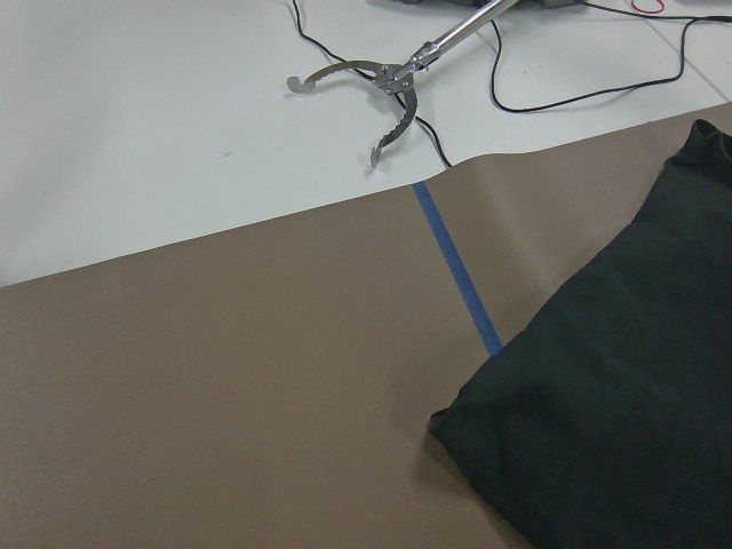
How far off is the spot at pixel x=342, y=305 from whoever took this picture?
The distance between the lens and the spot at pixel x=342, y=305 is 35.8 centimetres.
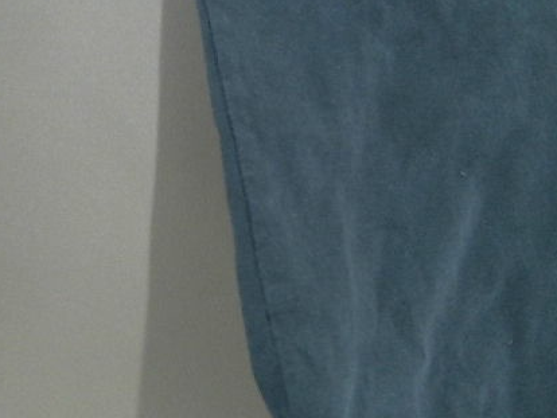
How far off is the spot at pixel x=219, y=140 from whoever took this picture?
The distance between the lens and the spot at pixel x=219, y=140 is 19.8 centimetres.
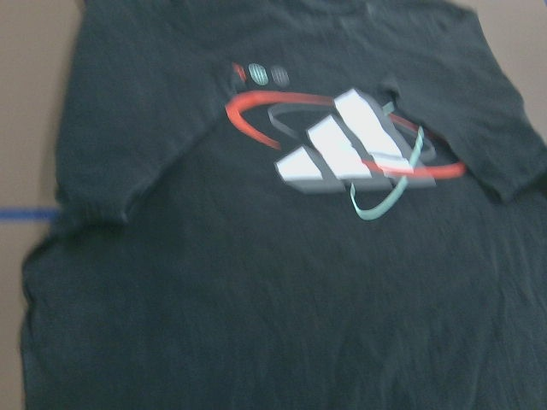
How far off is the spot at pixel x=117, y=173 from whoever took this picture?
The distance between the lens and the spot at pixel x=117, y=173 is 30.1 centimetres.
